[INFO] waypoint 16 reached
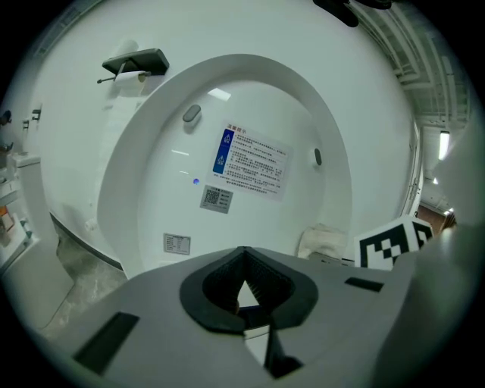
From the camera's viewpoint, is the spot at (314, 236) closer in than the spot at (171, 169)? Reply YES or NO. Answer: NO.
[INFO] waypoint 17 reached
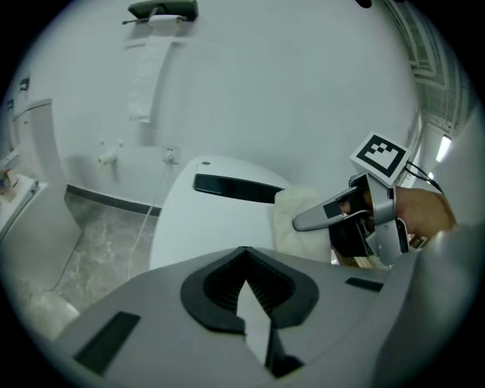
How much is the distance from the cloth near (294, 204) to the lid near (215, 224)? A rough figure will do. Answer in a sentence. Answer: The cloth near (294, 204) and the lid near (215, 224) are 0.14 meters apart.
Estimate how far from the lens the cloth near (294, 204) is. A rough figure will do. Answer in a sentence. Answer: The cloth near (294, 204) lies at roughly 0.18 meters from the camera.
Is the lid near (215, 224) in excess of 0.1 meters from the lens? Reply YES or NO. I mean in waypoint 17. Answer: YES.
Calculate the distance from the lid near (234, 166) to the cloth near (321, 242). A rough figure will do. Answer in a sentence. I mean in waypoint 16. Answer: Going straight from the lid near (234, 166) to the cloth near (321, 242) covers 0.21 meters.
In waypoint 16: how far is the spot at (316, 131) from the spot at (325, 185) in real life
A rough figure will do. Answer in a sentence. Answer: Going straight from the spot at (325, 185) to the spot at (316, 131) covers 0.13 meters.
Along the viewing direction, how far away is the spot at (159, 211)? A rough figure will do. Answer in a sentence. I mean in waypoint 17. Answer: The estimated depth of the spot at (159, 211) from the camera is 0.63 meters.
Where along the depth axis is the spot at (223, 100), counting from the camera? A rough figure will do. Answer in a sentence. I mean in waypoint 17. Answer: The spot at (223, 100) has a depth from the camera of 0.37 meters.
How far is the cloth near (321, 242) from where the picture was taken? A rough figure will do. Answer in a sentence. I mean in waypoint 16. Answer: The range from the camera to the cloth near (321, 242) is 0.17 meters.
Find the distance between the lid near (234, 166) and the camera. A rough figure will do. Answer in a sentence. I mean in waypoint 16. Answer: The estimated depth of the lid near (234, 166) from the camera is 0.19 meters.
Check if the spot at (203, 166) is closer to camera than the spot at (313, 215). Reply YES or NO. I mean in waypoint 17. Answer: NO.
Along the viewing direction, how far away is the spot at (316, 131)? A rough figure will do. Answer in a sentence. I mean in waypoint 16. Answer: The spot at (316, 131) appears at a camera distance of 0.23 meters.
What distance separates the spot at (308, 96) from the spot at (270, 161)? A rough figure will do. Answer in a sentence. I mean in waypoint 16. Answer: The spot at (308, 96) and the spot at (270, 161) sit about 0.19 meters from each other.
